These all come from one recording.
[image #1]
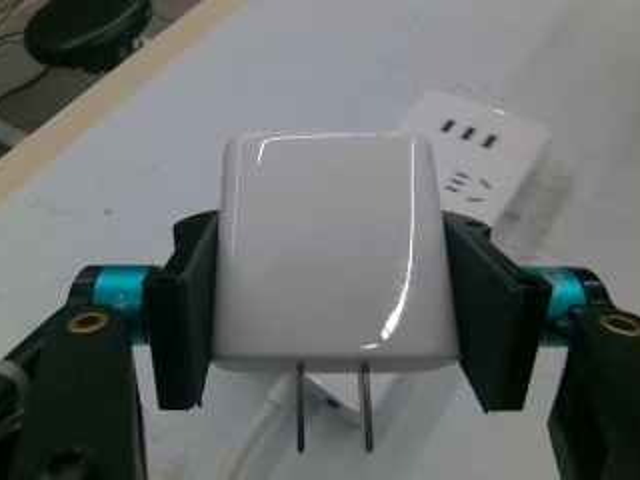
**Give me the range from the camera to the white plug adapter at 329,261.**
79 millimetres or so.

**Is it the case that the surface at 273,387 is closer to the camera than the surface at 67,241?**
Yes.

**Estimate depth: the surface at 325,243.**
The surface at 325,243 sits about 80 millimetres away.

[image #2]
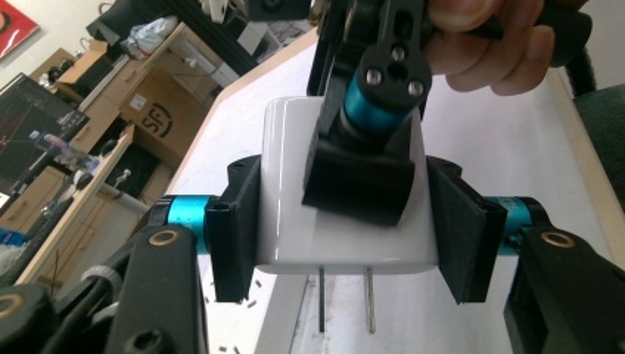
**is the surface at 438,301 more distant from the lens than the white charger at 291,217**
Yes.

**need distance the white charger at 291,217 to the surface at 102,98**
About 2810 millimetres apart.

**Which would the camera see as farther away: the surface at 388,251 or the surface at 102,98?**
The surface at 102,98, it's more distant.

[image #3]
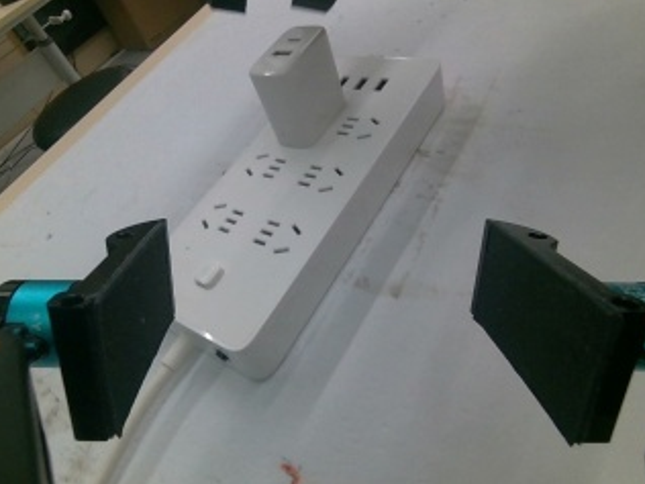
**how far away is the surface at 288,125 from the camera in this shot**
I'd say 250 millimetres.

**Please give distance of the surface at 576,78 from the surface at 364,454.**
That's roughly 248 millimetres.

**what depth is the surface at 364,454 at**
The camera is 174 millimetres from the surface at 364,454.

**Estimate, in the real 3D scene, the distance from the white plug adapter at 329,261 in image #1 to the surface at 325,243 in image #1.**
They're about 3 millimetres apart.

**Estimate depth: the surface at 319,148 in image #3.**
About 255 millimetres from the camera.

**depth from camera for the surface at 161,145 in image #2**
Roughly 2450 millimetres from the viewpoint.

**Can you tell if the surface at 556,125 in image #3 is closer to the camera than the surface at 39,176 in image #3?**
Yes.

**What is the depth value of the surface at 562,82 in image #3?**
279 millimetres or so.

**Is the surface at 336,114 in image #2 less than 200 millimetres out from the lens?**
Yes.

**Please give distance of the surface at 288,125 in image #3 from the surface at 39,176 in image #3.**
The distance is about 317 millimetres.

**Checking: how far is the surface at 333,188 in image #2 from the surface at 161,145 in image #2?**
About 2655 millimetres apart.

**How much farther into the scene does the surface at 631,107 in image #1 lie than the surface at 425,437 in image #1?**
Roughly 114 millimetres farther from the camera.

